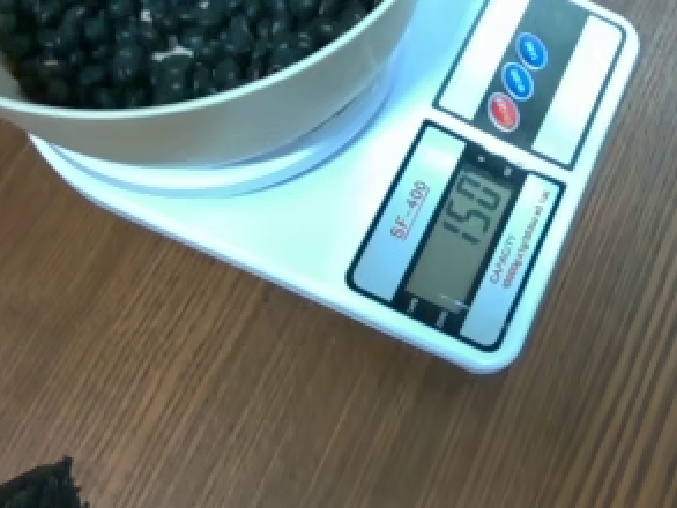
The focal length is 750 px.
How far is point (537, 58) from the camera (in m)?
0.283
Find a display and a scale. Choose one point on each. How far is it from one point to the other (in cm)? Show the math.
Display: at (479, 199), depth ≈ 26.3 cm
Scale: at (403, 218), depth ≈ 25.6 cm
Offset in the image plane ≈ 2.7 cm
Depth offset = 26.3 − 25.6 = 0.7 cm
Distance = √(offset in the image plane² + depth offset²) = √(2.7² + 0.7²) = 2.8 cm
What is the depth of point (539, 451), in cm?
25.4
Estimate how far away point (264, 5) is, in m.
0.241
